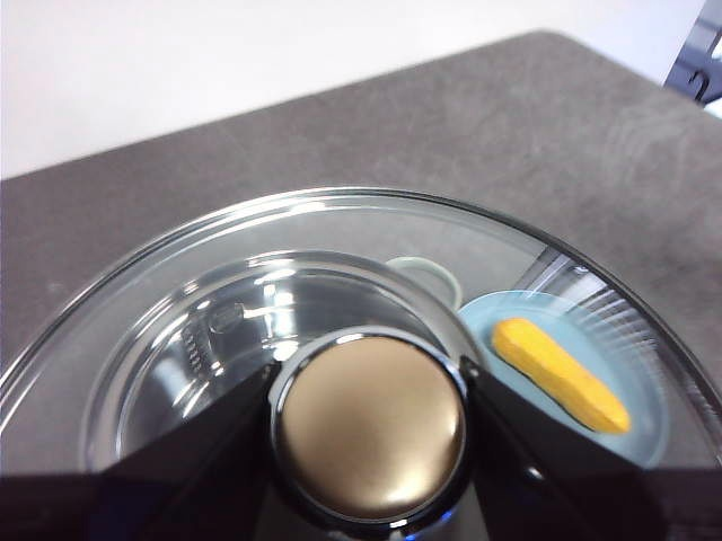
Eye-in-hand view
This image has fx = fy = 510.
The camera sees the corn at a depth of eighteen inches.
